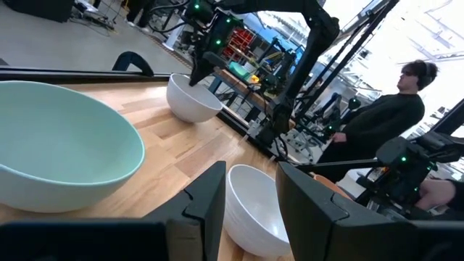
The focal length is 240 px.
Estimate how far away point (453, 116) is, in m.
0.595
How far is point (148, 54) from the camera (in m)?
4.182
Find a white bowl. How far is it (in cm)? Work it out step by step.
Pixel: (196, 105)
Edges: (167, 89), (215, 114)
Span in pixels = √((215 − 167)² + (114 − 89)²) = 54 px
Physical span ≈ 13.3 cm
Distance from the camera = focal length × physical span ÷ span in pixels = 240 × 13.3 ÷ 54 = 59.1 cm
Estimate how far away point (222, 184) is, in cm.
8.6
